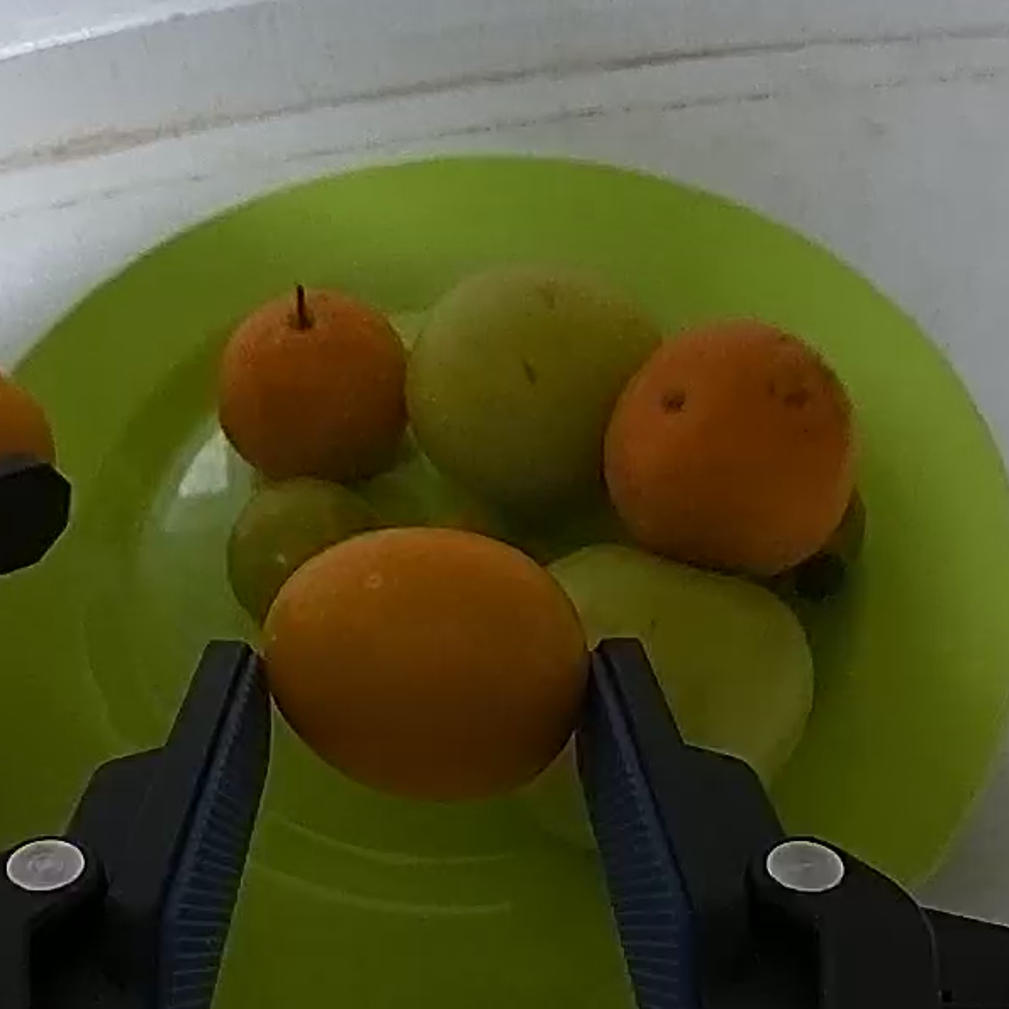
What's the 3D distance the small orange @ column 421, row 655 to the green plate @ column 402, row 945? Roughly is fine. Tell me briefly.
Roughly 3 inches in a straight line.
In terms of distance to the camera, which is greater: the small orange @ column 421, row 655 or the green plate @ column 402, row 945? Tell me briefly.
The more distant is the green plate.
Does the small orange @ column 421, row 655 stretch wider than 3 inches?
Nope
